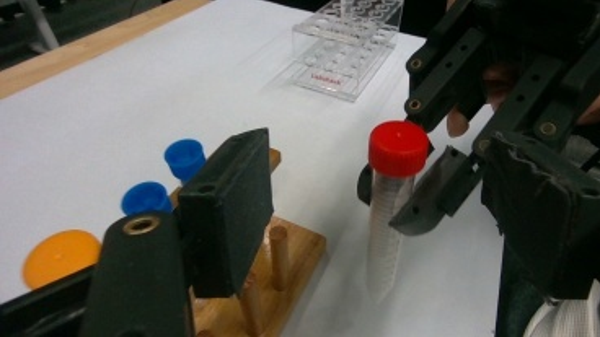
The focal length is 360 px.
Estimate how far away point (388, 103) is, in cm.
40.8
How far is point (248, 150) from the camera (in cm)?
8.7
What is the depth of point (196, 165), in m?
0.155
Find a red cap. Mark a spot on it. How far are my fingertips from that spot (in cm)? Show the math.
Where the fingertips would meet: pixel (375, 165), depth ~ 11.4 cm
Red cap: pixel (400, 144), depth ~ 12.2 cm
Forward = object depth - fingertip depth = 12.2 - 11.4 = 0.8 cm
Right of the fingertips ~ 0.9 cm
Down from the fingertips ~ -0.7 cm
Distance = sqrt(forward**2 + right**2 + down**2) = sqrt(0.8**2 + 0.9**2 + (-0.7)**2) = 1.4 cm
